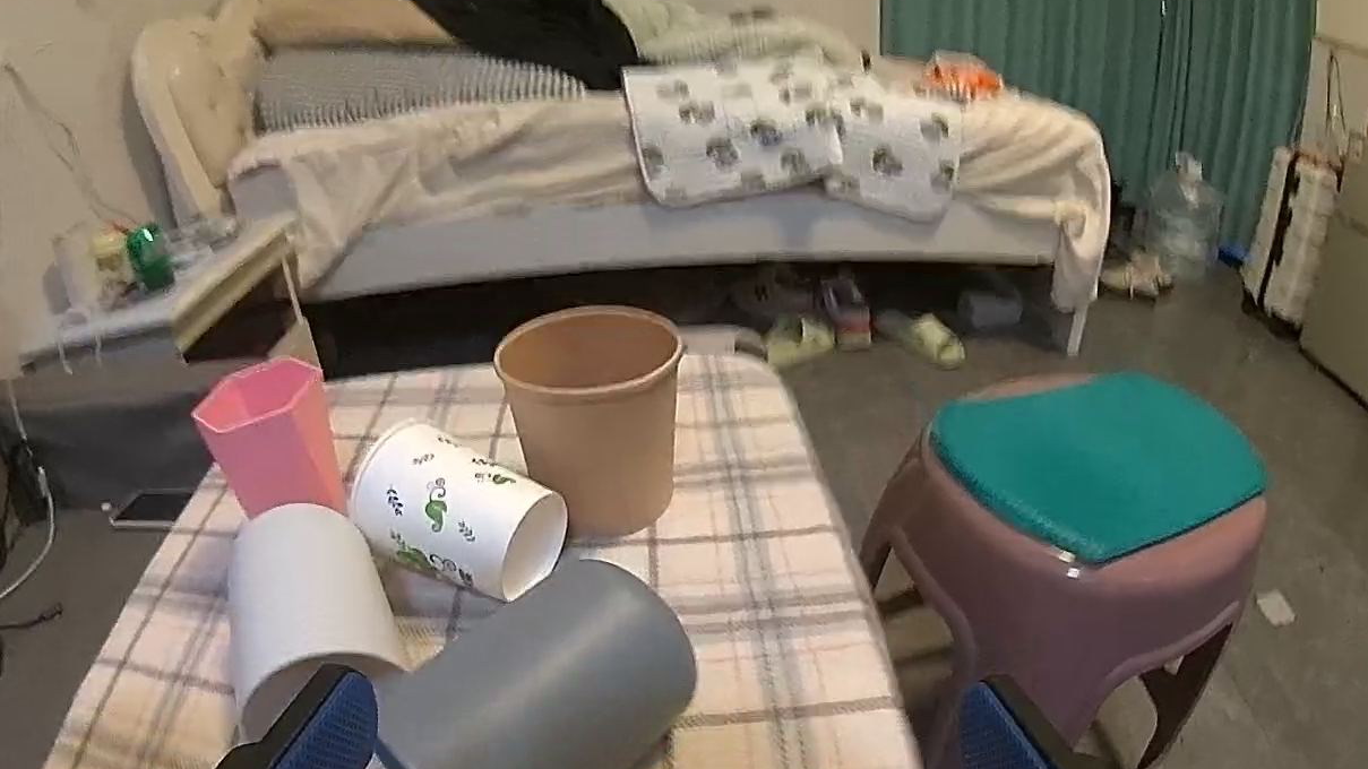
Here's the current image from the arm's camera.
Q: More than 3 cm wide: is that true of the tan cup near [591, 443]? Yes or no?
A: Yes
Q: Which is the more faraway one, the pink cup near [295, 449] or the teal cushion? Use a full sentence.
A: Between the pink cup near [295, 449] and the teal cushion, the one lying at greater depth is the teal cushion.
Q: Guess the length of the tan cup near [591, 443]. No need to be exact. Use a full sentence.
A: In real life, the tan cup near [591, 443] is about 12 cm long.
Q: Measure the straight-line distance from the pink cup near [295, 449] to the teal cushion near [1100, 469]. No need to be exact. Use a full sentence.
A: The vector from the pink cup near [295, 449] to the teal cushion near [1100, 469] has a length of 50 cm.
